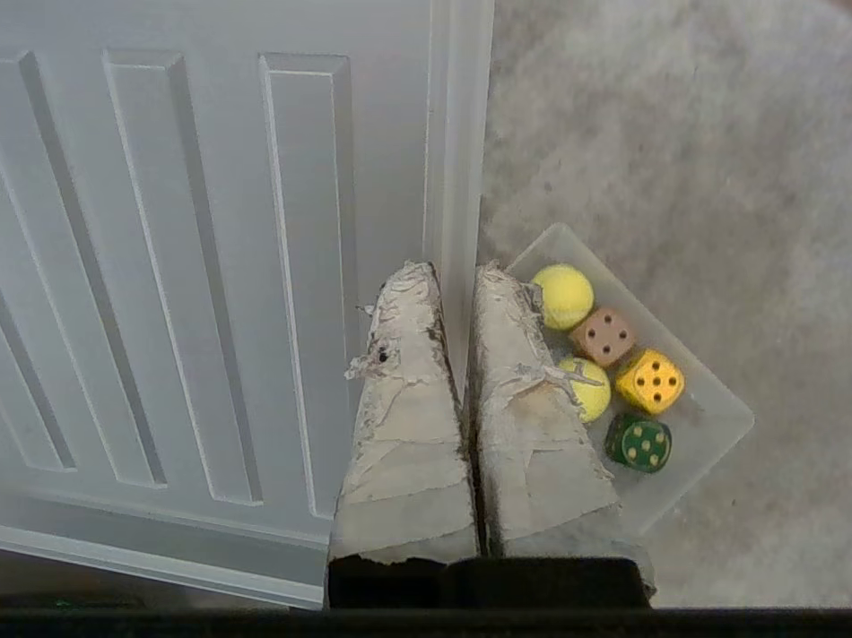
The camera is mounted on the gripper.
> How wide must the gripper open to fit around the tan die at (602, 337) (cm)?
5.3
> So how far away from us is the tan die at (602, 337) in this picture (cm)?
57.4
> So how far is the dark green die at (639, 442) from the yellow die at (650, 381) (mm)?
61
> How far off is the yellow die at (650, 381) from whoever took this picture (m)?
0.566
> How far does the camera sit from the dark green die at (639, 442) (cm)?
56.1
